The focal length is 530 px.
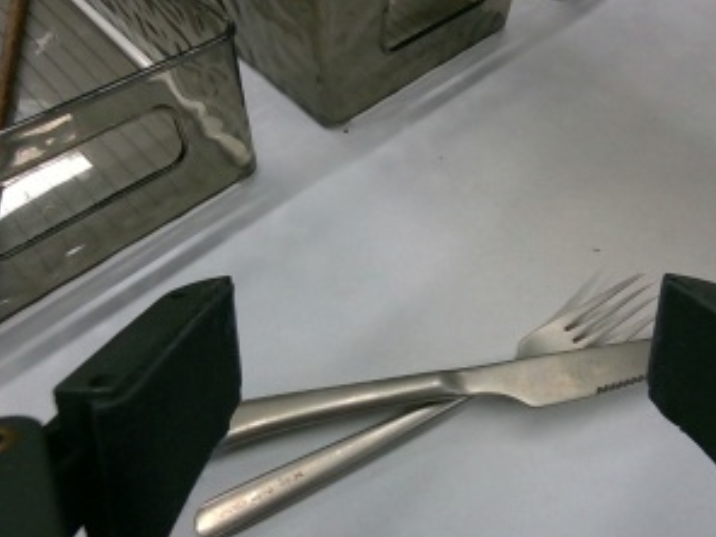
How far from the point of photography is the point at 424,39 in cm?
27.5

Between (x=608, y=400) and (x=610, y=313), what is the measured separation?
4.0cm

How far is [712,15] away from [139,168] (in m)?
0.381

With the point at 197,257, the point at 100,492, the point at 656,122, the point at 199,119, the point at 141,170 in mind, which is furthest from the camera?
the point at 656,122

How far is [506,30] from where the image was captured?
32.5 cm

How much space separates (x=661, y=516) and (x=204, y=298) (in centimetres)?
18.1

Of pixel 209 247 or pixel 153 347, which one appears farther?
pixel 209 247

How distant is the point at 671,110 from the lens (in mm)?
289

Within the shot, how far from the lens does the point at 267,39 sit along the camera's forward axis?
266 mm

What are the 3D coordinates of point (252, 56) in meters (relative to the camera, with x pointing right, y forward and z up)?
(-0.057, 0.289, 0.115)

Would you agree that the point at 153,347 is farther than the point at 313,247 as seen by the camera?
No

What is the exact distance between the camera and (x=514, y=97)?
0.291 m

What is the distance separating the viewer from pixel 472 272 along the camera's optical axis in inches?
9.09

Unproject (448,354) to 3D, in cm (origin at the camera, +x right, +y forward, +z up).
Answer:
(3.7, 21.1, -3.5)

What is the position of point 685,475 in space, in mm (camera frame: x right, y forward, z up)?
(122, 185, -77)

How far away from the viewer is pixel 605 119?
28.4 cm

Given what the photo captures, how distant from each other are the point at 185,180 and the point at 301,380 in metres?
0.099

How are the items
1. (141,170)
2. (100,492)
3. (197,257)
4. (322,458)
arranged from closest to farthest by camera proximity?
(100,492), (322,458), (197,257), (141,170)

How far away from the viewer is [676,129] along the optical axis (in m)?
0.281

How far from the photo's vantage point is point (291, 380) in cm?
20.5

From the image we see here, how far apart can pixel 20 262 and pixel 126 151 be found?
8.3 centimetres

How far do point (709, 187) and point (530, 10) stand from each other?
165 millimetres

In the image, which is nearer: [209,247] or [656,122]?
[209,247]
